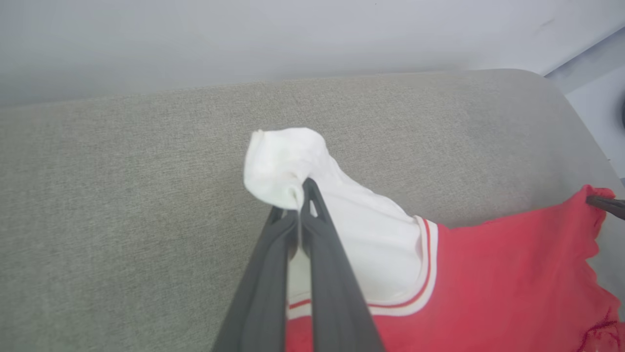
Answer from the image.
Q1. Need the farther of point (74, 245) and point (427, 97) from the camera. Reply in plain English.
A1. Of point (74, 245) and point (427, 97), the more remote from the camera is point (427, 97).

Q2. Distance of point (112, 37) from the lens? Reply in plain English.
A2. The distance from the camera to point (112, 37) is 30.2 centimeters.

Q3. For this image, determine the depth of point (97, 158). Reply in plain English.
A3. The distance from the camera to point (97, 158) is 19.2 centimeters.

